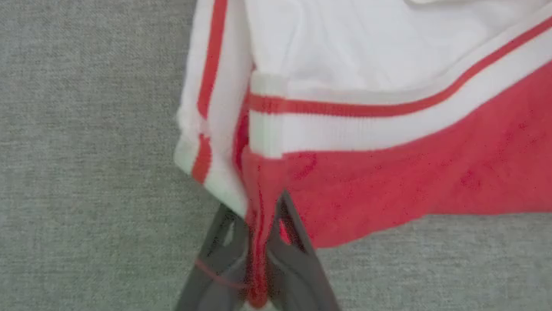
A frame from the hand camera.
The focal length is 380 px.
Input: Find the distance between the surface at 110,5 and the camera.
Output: 13.7 centimeters
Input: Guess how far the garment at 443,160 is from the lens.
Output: 13.7 centimeters
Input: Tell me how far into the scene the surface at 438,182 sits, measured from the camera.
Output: 13.6 centimeters
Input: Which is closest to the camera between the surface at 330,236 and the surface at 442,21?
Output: the surface at 330,236
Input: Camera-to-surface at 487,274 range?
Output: 13.0 centimeters
